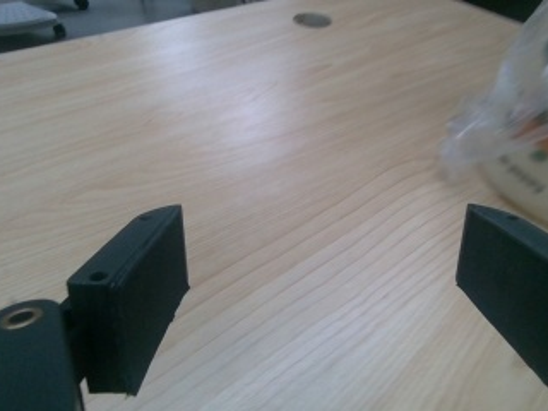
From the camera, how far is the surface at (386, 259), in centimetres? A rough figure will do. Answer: 22 centimetres
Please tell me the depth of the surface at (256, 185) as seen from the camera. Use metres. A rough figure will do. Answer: 0.26 metres
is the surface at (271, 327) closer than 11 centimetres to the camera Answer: no
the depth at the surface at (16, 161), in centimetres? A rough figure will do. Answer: 27 centimetres
